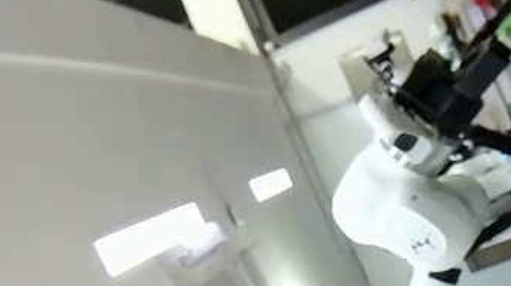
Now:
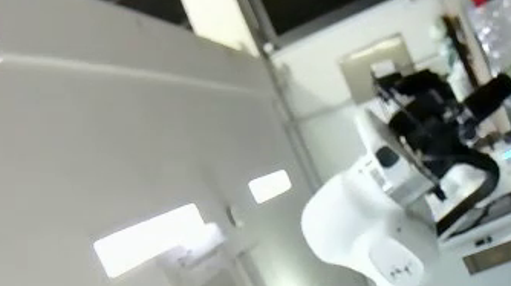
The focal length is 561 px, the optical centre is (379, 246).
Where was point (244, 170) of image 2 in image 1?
[244, 169]
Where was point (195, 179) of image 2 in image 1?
[195, 179]
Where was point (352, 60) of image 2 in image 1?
[353, 58]
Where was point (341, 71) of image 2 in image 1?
[342, 69]
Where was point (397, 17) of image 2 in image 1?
[397, 15]
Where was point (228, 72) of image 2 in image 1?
[229, 71]
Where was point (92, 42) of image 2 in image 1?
[92, 41]
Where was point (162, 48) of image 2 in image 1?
[163, 47]
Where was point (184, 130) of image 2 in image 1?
[184, 129]
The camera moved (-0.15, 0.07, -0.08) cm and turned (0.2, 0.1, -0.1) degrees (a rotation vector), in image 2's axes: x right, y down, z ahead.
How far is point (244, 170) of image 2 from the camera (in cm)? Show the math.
Same point in image 1: (244, 169)
Lens distortion: small
Without the rotation = (244, 169) rotated by (-0.2, -0.1, 0.1) degrees = (243, 171)
Shift in x = 243 − 244 = -1 px, too small to triangulate
Depth by eye ≈ 444.9 cm
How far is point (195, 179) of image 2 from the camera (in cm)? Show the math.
Same point in image 1: (195, 179)
Lens distortion: too large to triangulate
Depth by eye ≈ 357.6 cm
